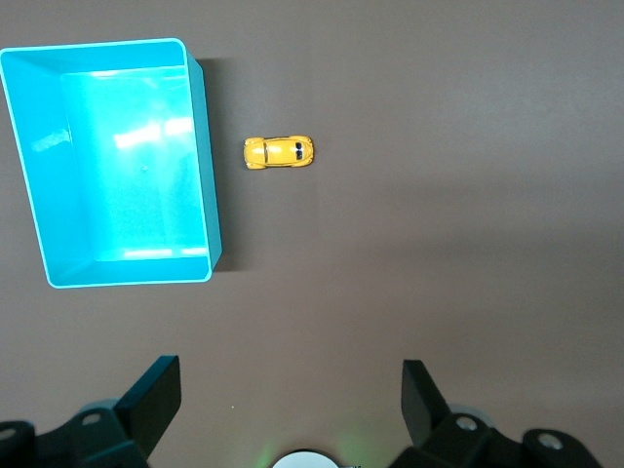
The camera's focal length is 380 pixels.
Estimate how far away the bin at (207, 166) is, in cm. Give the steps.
True span ~ 32.2 cm
Opposite edges: (98, 43), (124, 284)
Span in the image = sqrt((124 - 98)**2 + (284 - 43)**2) = 242 px
Distance = focal length * true span / span in the image = 380 * 32.2 / 242 = 50.6 cm
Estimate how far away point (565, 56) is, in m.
0.56
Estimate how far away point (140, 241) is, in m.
0.63
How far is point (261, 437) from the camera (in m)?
0.71
